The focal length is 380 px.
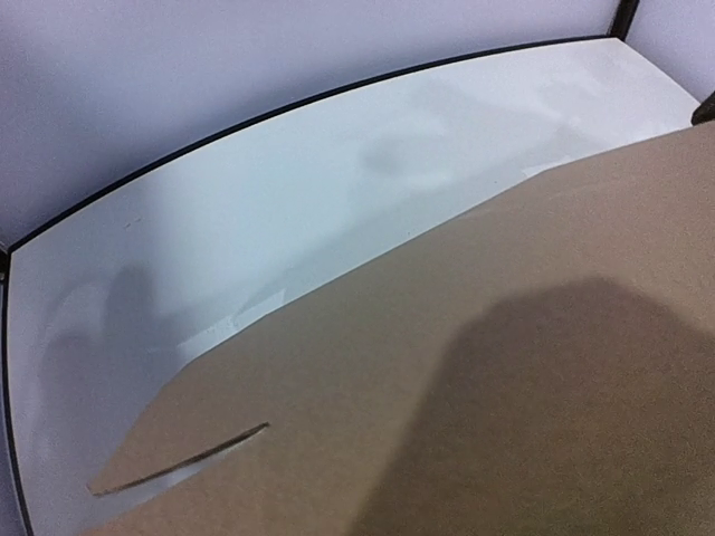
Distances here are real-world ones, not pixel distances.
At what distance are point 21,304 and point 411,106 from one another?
52.2 cm

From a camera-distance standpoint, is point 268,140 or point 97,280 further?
point 268,140

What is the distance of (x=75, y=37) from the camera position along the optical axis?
0.873ft

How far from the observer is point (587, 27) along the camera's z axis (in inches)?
21.66

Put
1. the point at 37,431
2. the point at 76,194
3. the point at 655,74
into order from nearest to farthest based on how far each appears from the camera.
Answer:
the point at 37,431
the point at 76,194
the point at 655,74

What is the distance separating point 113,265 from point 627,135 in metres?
0.639

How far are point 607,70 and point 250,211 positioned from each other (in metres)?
0.598

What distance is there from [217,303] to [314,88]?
31.3 centimetres

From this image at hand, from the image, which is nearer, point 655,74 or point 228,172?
point 228,172

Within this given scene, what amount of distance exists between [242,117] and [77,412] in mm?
390

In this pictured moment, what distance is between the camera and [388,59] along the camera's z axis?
47.4cm

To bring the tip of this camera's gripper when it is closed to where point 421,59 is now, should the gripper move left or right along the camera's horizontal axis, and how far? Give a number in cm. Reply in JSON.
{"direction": "right", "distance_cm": 10.5}

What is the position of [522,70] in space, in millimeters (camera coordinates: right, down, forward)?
(251, -286, 462)

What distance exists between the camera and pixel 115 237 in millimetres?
364

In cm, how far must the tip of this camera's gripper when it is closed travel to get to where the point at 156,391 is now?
25.2

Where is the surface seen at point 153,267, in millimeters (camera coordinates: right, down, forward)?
(-189, -2, 341)

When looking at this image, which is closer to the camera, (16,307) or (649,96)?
(16,307)

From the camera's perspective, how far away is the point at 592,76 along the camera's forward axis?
1.509ft

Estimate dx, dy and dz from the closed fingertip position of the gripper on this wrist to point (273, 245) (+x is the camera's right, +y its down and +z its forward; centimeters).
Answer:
(-7.0, -7.6, 25.0)

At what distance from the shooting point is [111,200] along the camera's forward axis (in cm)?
39.3

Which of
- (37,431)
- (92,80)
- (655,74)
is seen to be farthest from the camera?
(655,74)

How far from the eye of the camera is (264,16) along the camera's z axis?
0.353 meters

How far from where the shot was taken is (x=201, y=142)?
0.447 metres

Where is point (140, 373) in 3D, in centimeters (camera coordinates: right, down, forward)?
(-17.9, 9.0, 28.9)

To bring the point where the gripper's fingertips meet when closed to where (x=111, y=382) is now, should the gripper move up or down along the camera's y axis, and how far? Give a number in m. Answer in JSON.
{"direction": "down", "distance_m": 0.046}

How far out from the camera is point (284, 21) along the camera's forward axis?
1.211 feet

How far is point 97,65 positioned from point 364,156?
0.309 m
